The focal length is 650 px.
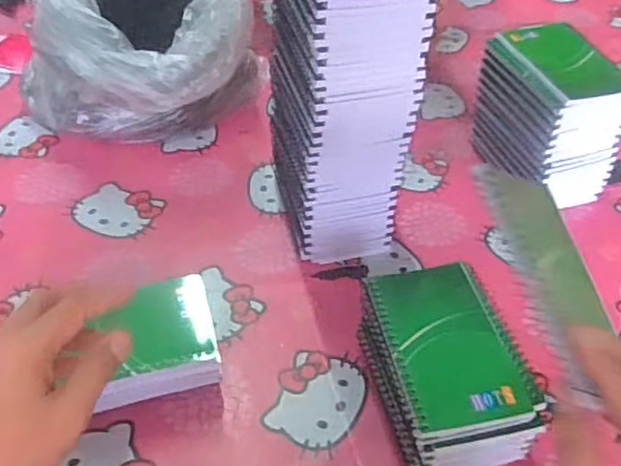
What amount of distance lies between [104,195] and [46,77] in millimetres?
143

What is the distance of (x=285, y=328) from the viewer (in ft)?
1.886

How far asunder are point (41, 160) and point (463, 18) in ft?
2.163

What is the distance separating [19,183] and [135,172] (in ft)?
0.398

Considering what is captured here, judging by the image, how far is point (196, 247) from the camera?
64.2 centimetres

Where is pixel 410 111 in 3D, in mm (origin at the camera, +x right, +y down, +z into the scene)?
(81, -100, 518)

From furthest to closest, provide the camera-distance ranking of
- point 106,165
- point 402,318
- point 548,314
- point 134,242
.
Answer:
1. point 106,165
2. point 134,242
3. point 402,318
4. point 548,314

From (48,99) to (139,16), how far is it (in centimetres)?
14.0

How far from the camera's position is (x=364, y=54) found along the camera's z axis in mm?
462

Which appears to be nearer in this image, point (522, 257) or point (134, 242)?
point (522, 257)

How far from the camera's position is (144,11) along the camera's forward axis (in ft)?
2.371

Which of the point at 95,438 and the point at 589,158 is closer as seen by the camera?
the point at 95,438

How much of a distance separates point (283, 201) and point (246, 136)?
0.123 metres

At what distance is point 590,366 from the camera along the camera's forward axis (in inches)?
11.51

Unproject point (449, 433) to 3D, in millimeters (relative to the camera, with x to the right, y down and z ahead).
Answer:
(91, 129, 434)

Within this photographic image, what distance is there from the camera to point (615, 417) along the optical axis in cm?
28.4

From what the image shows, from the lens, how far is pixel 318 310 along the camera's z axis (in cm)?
58.6

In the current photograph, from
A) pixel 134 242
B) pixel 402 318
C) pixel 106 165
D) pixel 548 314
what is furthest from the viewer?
pixel 106 165

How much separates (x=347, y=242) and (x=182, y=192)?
0.196 m

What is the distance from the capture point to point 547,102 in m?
0.607

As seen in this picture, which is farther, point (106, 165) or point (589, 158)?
point (106, 165)

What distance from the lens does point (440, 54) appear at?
909 millimetres

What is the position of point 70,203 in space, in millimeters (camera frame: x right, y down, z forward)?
(-252, -32, 677)
